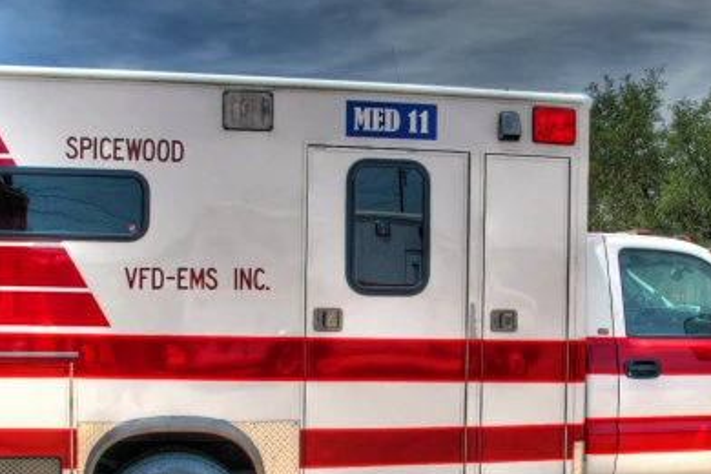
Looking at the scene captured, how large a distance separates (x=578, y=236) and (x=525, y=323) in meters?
0.58

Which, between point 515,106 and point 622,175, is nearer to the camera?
point 515,106

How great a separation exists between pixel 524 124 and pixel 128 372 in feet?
8.29

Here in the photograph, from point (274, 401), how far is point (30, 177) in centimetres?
169

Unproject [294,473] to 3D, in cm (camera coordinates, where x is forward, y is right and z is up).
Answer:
(534, -33, -126)

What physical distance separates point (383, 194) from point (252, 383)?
124 cm

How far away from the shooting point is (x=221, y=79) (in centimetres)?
546

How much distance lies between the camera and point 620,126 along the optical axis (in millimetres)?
43250

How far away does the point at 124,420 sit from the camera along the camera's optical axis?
5215mm

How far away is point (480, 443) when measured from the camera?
18.1ft

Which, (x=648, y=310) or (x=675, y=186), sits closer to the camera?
(x=648, y=310)

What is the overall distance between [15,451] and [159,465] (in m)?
0.71

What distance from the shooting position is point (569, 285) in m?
5.67

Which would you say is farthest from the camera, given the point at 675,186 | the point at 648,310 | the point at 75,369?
the point at 675,186

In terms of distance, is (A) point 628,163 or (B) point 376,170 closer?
(B) point 376,170

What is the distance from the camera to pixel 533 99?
5685 millimetres

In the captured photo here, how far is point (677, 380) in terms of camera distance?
19.6 ft

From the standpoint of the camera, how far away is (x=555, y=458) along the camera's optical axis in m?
5.60

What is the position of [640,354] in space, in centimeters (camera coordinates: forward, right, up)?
(594, 171, -70)

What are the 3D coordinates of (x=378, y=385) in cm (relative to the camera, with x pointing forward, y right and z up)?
(541, 12, -80)

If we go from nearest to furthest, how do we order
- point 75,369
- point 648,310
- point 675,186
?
1. point 75,369
2. point 648,310
3. point 675,186

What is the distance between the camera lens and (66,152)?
532 cm

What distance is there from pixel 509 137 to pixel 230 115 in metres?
1.52
